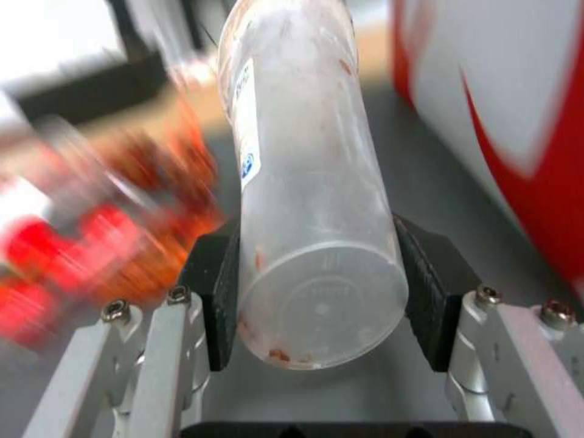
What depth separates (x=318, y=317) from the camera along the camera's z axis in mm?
97

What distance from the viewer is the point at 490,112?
17.1 cm

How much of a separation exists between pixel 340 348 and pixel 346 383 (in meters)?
0.069

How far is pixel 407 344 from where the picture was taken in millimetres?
169

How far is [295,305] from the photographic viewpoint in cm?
9.4

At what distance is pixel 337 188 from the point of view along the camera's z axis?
96 mm

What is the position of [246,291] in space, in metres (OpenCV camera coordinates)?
(-0.014, 0.017, 0.092)

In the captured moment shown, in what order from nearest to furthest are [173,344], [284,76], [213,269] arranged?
[173,344] < [213,269] < [284,76]

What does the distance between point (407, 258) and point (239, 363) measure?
0.130 metres

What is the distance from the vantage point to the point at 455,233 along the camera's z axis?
0.218 meters

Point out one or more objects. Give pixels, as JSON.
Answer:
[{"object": "clear plastic tub", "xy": [304, 183]}]

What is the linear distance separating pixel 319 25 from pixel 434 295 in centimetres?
10.1

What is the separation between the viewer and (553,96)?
0.127 meters

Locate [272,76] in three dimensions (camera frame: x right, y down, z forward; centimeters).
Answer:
(-0.8, -4.4, 12.0)

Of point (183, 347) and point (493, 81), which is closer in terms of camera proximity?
point (183, 347)

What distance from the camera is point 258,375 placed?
0.183m

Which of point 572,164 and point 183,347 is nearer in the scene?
point 183,347

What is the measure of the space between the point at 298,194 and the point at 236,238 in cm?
2.7
